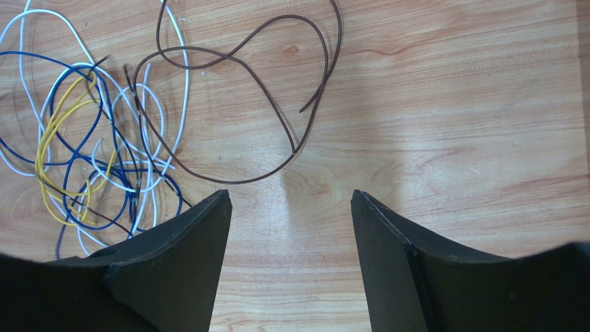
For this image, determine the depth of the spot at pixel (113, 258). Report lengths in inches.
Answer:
~2.6 in.
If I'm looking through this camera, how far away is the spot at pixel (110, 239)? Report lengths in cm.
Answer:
~23.6 cm.
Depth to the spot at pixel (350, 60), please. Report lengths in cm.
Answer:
~17.9 cm.
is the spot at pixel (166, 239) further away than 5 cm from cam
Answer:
Yes.
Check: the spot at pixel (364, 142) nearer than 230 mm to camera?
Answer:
Yes.
